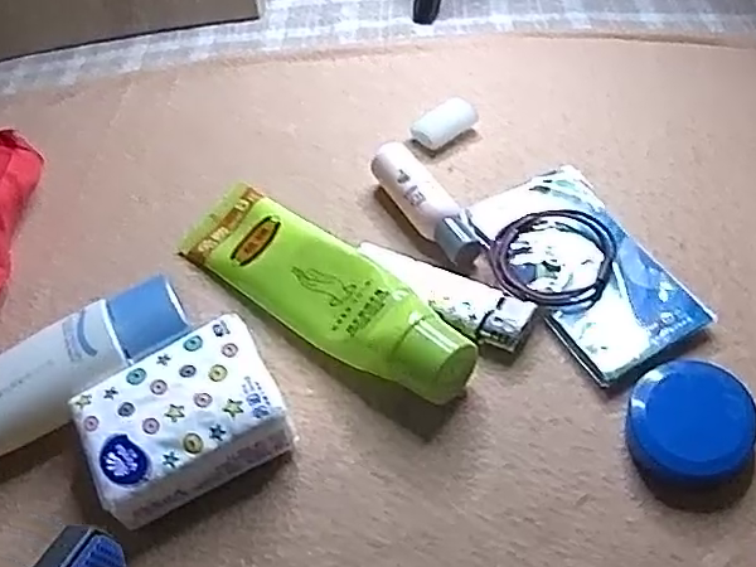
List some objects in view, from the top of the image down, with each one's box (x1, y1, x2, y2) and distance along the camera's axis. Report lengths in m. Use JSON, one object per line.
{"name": "white cap", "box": [410, 97, 478, 154], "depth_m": 0.392}
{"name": "small white bottle", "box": [372, 142, 486, 272], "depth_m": 0.348}
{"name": "blue flat package", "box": [470, 166, 716, 388], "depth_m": 0.314}
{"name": "green tube", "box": [179, 183, 478, 404], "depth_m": 0.314}
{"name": "tissue pack", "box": [69, 314, 292, 528], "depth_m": 0.267}

